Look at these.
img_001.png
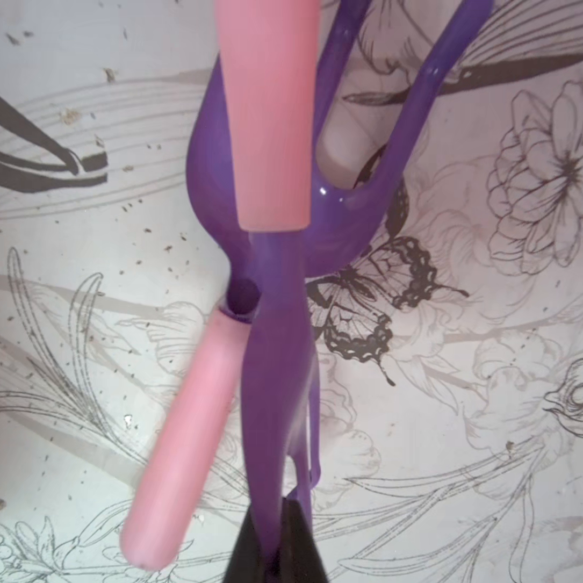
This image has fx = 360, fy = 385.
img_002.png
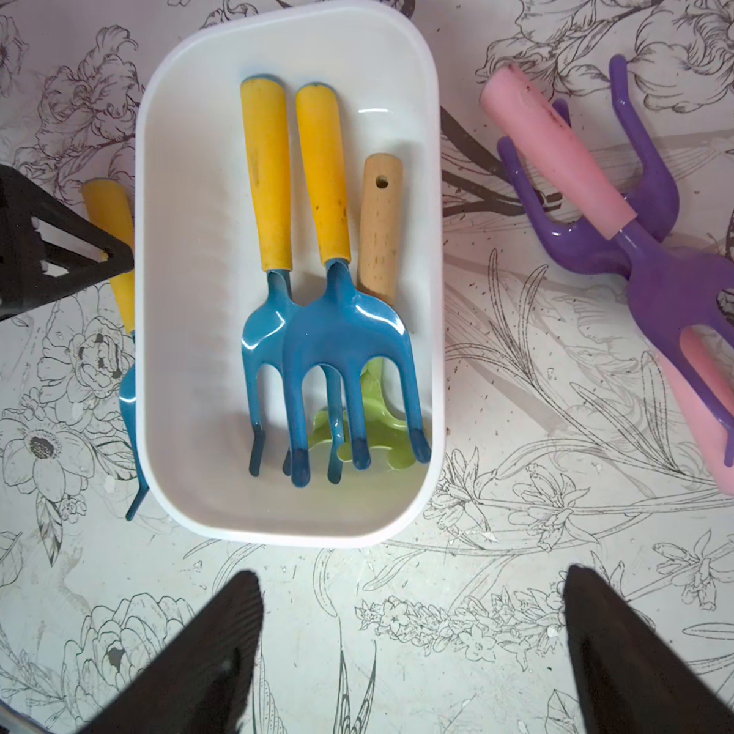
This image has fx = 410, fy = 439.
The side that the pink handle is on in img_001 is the left.
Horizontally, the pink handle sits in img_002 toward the right.
